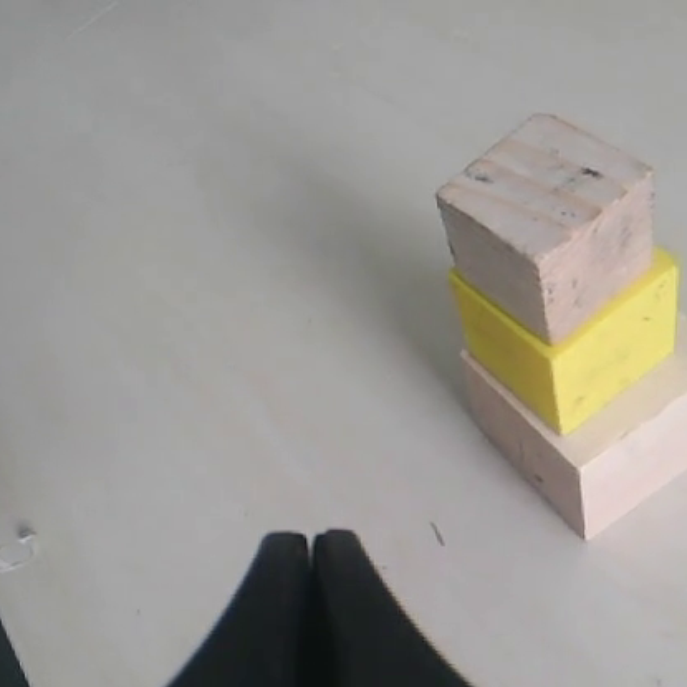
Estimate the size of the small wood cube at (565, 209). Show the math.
Physical size ≈ 7.1 cm
Edges: (475, 287), (629, 156)
Size in pixels = √((629 − 475)² + (287 − 156)²) = 202 px
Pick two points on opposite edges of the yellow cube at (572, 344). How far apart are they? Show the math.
Physical size ≈ 8.1 cm
Edges: (473, 354), (674, 334)
Size in pixels = √((674 − 473)² + (354 − 334)²) = 202 px
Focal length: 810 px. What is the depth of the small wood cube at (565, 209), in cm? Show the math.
Depth = focal length × physical size ÷ size in pixels = 810 × 7.1 ÷ 202 = 28.5 cm
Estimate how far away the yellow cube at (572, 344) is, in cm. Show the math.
Depth = focal length × physical size ÷ size in pixels = 810 × 8.1 ÷ 202 = 32.5 cm
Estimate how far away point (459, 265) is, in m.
0.319
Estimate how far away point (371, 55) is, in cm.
65.3
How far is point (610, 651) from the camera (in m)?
0.365
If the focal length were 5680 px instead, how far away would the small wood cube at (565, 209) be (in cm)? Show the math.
Depth = focal length × physical size ÷ size in pixels = 5680 × 7.1 ÷ 202 = 199.6 cm
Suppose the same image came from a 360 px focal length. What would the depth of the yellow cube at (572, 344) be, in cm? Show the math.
Depth = focal length × physical size ÷ size in pixels = 360 × 8.1 ÷ 202 = 14.4 cm
